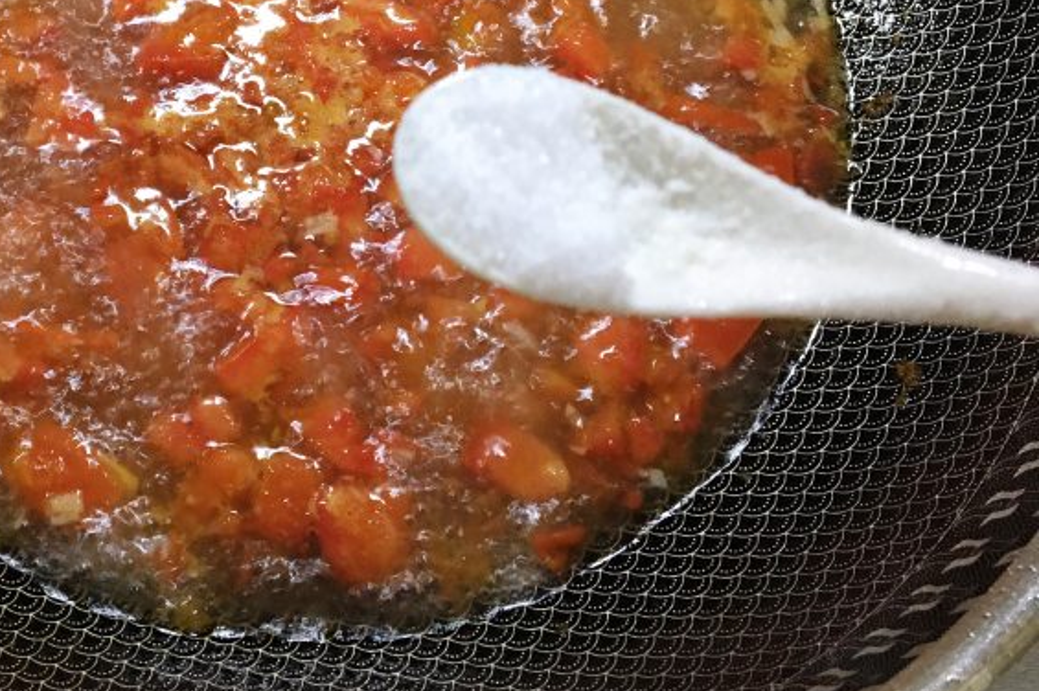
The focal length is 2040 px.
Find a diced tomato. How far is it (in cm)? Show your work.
Location: (63, 473)
Edges: (2, 454), (133, 495)
Apparent size = sqrt((133 - 2)**2 + (495 - 454)**2) = 137 px
True size ~ 2.5 cm
Distance = focal length * true size / apparent size = 2040 * 2.5 / 137 = 37.2 cm
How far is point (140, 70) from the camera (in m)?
0.394
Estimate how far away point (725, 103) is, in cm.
40.1
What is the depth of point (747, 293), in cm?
28.1
